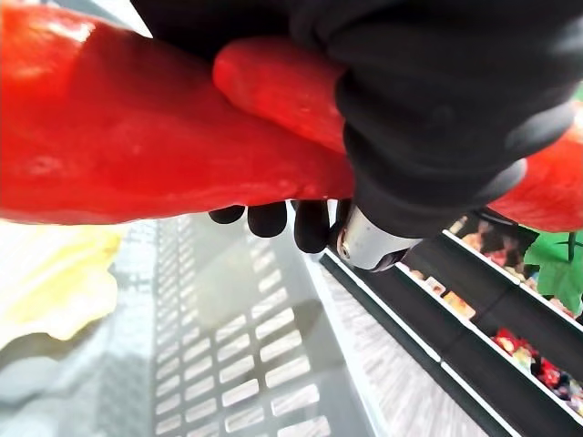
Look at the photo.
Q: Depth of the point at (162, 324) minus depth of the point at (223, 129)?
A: By about 0.178 meters.
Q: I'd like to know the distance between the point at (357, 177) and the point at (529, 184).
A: Looks like 0.062 meters.
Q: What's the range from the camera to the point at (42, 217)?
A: 0.070 meters.
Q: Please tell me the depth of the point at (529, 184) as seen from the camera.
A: It's 0.090 meters away.
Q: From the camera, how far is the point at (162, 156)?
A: 0.071 meters, roughly.
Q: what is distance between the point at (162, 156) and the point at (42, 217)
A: approx 0.034 meters
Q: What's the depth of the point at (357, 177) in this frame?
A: The depth is 0.073 meters.
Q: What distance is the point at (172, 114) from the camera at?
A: It's roughly 0.069 meters from the lens.
